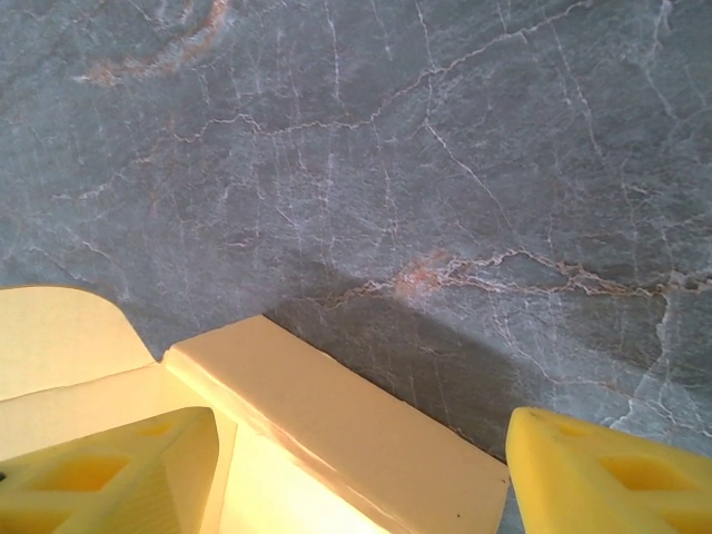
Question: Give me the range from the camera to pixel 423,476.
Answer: About 112 millimeters

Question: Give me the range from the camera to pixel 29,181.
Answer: About 240 millimeters

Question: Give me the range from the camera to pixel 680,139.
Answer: About 90 millimeters

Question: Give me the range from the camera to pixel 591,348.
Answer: About 108 millimeters

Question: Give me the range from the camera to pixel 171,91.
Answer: About 166 millimeters

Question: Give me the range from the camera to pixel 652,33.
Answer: About 89 millimeters

